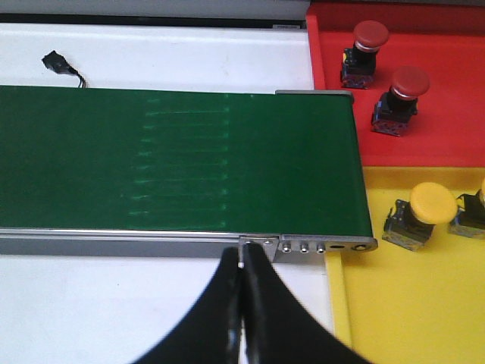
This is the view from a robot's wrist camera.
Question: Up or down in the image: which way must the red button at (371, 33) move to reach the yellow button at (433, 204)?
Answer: down

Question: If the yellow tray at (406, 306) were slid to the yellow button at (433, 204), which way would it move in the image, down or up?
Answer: up

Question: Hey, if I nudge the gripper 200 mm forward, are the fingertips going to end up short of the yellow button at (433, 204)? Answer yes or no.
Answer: No

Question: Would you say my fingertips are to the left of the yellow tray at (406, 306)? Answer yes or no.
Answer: Yes

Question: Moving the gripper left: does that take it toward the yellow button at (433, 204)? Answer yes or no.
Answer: No

